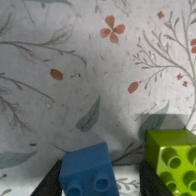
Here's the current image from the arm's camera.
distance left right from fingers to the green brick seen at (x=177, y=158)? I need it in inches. 1.8 inches right
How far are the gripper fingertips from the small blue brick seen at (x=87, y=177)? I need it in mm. approximately 20 millimetres
